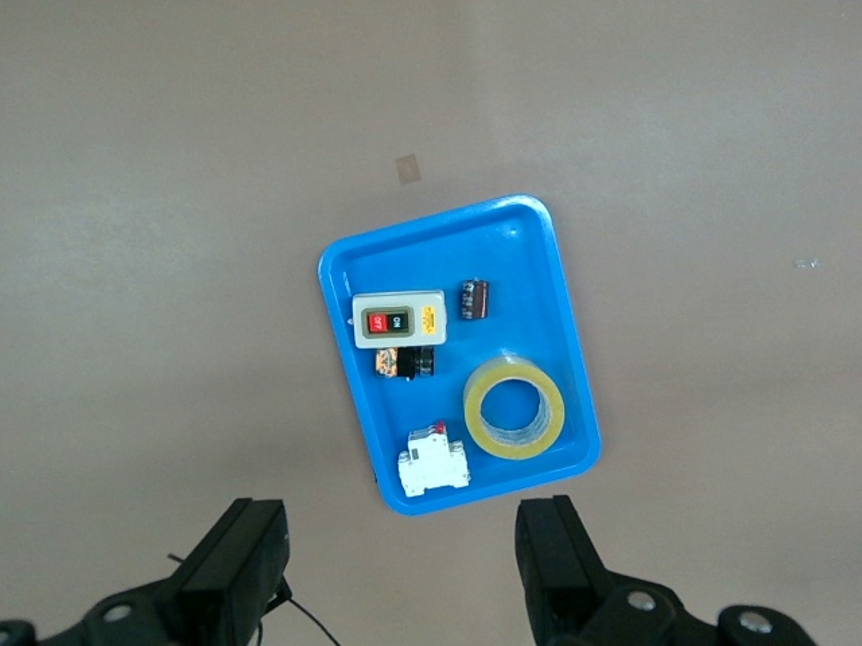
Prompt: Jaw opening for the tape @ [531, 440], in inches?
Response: 4.3 in

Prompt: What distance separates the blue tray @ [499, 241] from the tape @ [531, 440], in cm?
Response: 23.0 cm

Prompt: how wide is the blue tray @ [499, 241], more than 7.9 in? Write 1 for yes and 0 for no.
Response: 1

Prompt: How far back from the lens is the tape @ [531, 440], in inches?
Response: 23.2 in

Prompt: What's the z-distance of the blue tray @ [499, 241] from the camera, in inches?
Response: 23.6 in

